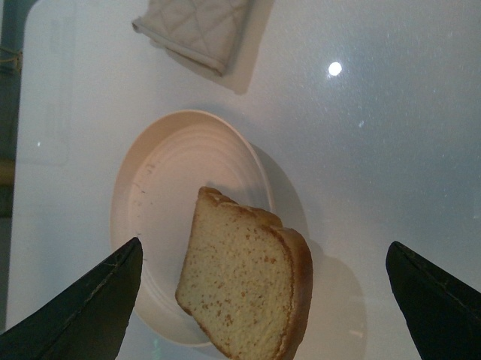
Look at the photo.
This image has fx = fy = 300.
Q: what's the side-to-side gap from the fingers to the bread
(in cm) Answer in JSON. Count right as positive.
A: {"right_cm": -0.5}
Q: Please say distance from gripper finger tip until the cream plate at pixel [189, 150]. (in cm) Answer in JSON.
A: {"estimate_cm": 22.9}
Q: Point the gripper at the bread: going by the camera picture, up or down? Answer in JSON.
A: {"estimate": "down"}
